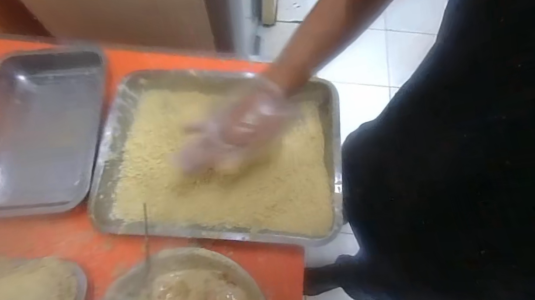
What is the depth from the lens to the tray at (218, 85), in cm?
49.2
